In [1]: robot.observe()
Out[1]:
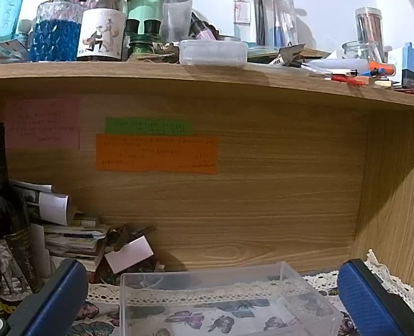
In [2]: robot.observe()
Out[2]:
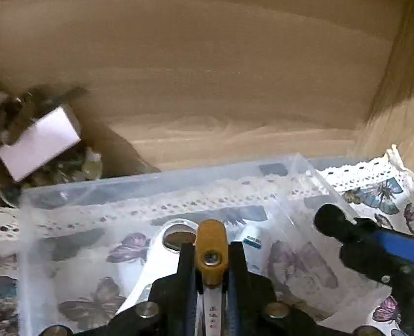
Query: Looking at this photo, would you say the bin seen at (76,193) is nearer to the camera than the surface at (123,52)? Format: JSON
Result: {"estimate": true}
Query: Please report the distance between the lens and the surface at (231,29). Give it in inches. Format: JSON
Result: {"estimate_in": 11.7}
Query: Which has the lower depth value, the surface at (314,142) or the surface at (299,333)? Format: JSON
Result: {"estimate": "surface at (299,333)"}
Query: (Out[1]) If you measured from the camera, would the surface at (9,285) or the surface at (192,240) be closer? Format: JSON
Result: {"estimate": "surface at (9,285)"}
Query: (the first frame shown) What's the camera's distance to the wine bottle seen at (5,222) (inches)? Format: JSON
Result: {"estimate_in": 11.5}
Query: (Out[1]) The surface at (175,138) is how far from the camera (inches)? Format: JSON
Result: {"estimate_in": 19.7}
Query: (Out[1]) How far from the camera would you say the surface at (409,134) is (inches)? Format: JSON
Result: {"estimate_in": 17.3}
